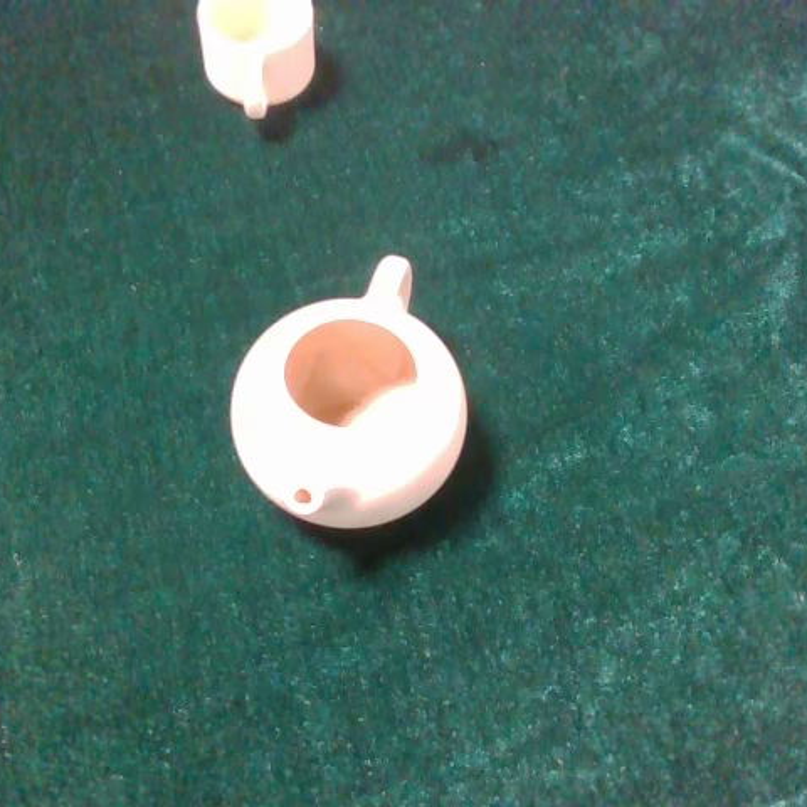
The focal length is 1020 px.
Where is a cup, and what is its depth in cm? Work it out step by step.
Position in the image: (256, 47)
Edge pixels: (202, 59), (315, 59)
Size in pixels = 315 − 202 = 113 px
True size ≈ 5.3 cm
Distance from the camera = focal length × true size ÷ size in pixels = 1020 × 5.3 ÷ 113 = 47.8 cm
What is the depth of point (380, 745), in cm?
35.4
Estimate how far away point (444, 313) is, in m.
0.442
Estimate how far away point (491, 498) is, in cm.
40.0
